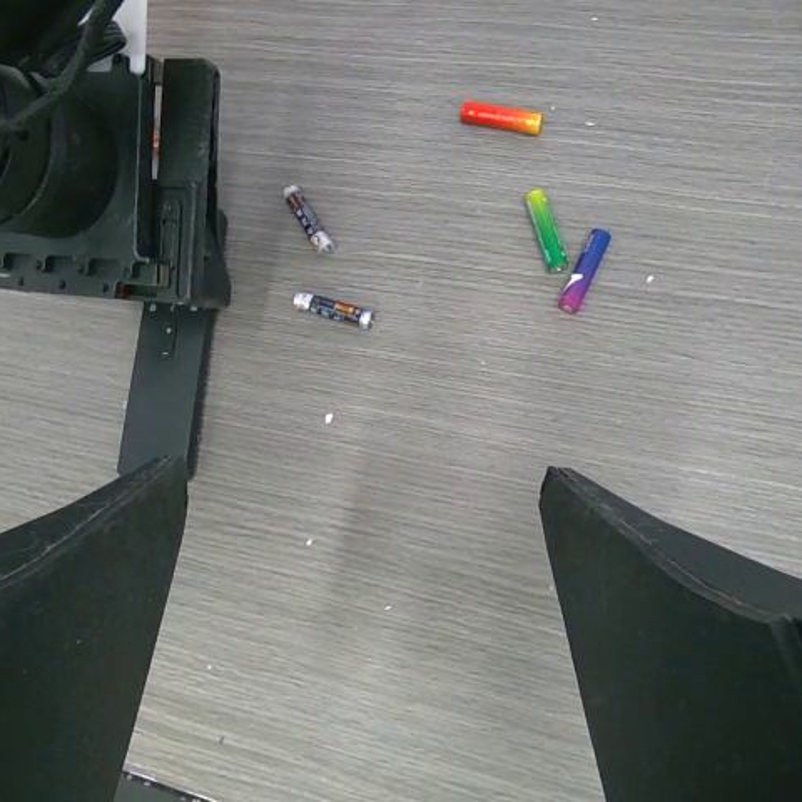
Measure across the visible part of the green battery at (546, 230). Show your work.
Actual size ~ 4.4 cm
Opposite edges: (533, 191), (560, 271)
Size in the image = sqrt((560 - 533)**2 + (271 - 191)**2) = 84 px
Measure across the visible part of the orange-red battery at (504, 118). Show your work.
Actual size ~ 4.2 cm
Opposite edges: (462, 111), (541, 124)
Size in the image = sqrt((541 - 462)**2 + (124 - 111)**2) = 80 px
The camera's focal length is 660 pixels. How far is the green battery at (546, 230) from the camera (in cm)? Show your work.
Depth = focal length * actual size / size in the image = 660 * 4.4 / 84 = 34.6 cm
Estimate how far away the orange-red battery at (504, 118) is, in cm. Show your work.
Depth = focal length * actual size / size in the image = 660 * 4.2 / 80 = 34.6 cm
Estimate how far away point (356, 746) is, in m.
0.299
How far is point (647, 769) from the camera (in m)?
0.094
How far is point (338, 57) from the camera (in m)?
0.375
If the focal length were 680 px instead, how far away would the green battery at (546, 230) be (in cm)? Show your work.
Depth = focal length * actual size / size in the image = 680 * 4.4 / 84 = 35.6 cm
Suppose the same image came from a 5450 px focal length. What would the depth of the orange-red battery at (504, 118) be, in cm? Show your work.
Depth = focal length * actual size / size in the image = 5450 * 4.2 / 80 = 286.1 cm
